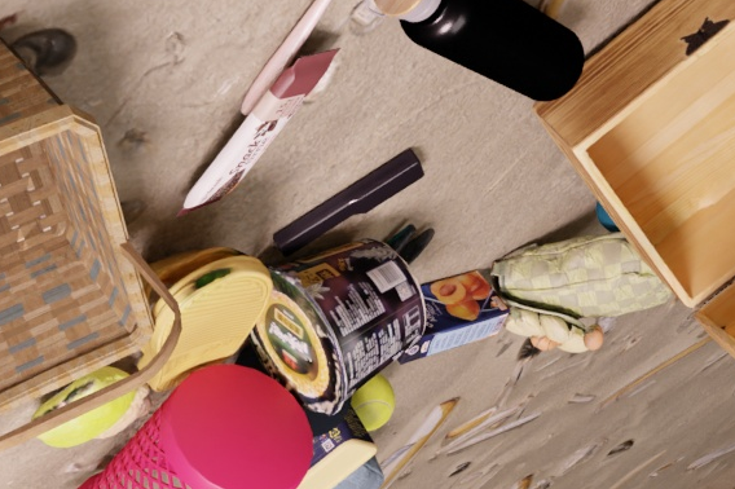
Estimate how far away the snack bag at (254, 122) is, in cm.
82.7
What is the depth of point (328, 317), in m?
0.96
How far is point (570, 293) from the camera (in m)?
1.17
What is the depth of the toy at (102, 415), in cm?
100.2
